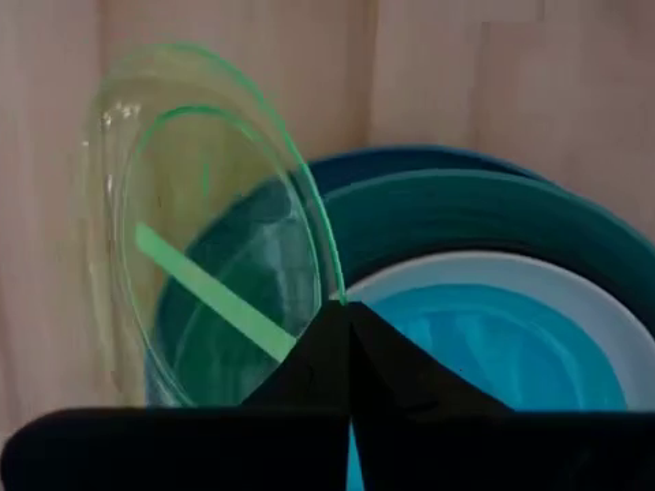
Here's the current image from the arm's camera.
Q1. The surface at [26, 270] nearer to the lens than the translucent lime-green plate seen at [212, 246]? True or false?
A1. False.

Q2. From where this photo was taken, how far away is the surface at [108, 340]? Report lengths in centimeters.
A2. About 25 cm from the camera.

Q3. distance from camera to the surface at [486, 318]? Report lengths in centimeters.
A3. Somewhere near 21 cm.

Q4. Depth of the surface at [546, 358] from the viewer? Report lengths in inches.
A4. Its depth is about 8 in.

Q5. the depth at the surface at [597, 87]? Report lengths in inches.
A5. I'd say 8 in.

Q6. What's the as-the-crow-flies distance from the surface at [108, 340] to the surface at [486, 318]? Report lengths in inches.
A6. 8 in

